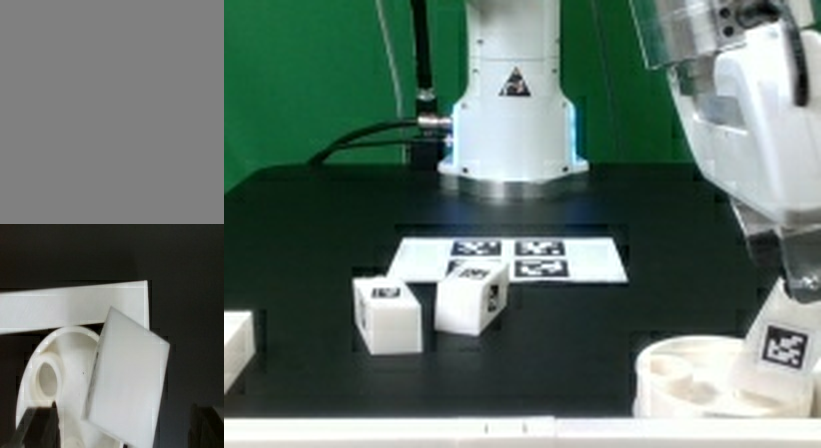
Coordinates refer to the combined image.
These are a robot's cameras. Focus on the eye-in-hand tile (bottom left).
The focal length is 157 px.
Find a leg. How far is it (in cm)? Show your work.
Location: (125, 379)
Edges: (94, 371), (163, 386)
Span in the image = sqrt((163 - 94)^2 + (386 - 371)^2) = 71 px
Actual span: about 3.6 cm
Distance = focal length * actual span / span in the image = 157 * 3.6 / 71 = 8.0 cm
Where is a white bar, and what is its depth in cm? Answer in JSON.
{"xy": [70, 304], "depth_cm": 14.6}
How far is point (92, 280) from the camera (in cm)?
17.5
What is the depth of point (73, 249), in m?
0.172
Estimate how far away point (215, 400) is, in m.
0.193
